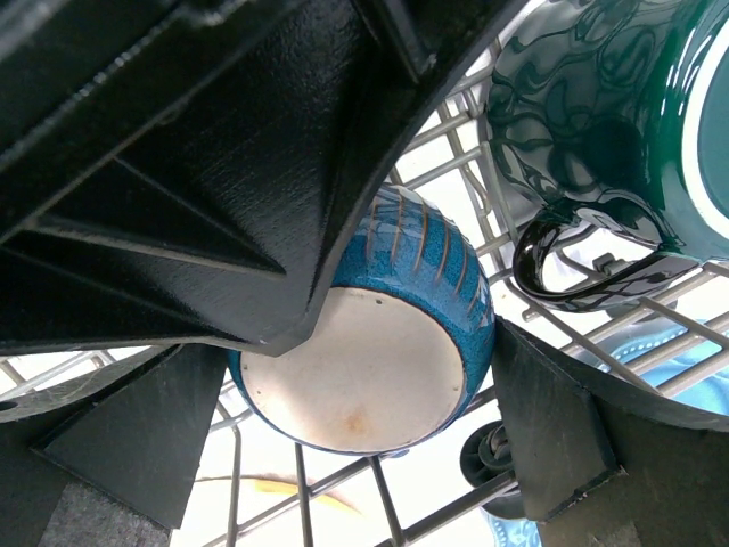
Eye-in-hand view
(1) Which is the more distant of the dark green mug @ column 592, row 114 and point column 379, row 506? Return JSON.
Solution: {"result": "point column 379, row 506"}
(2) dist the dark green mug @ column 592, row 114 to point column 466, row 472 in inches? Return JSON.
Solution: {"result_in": 4.6}
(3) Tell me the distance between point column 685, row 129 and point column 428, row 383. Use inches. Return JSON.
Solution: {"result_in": 3.4}
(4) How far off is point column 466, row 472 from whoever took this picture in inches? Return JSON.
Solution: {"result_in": 5.9}
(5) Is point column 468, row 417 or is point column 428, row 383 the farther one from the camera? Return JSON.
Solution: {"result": "point column 468, row 417"}
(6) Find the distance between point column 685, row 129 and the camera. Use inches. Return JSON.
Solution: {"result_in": 4.0}
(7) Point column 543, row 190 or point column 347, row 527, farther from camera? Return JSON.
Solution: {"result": "point column 347, row 527"}
